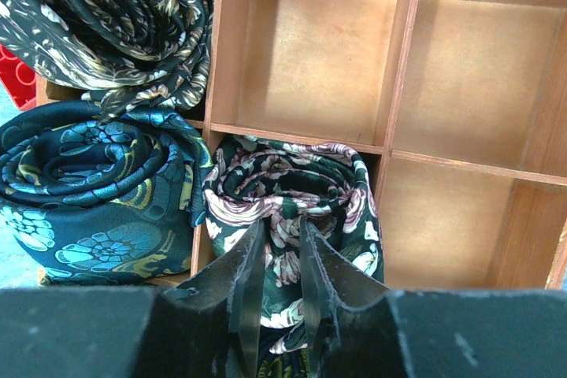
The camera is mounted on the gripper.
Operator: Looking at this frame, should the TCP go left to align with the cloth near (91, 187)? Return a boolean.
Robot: true
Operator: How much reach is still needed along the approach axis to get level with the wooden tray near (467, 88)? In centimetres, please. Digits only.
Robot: 7.8
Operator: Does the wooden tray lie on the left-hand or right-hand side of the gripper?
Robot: right
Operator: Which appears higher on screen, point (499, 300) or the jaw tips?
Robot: the jaw tips
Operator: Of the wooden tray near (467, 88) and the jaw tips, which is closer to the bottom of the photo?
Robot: the jaw tips
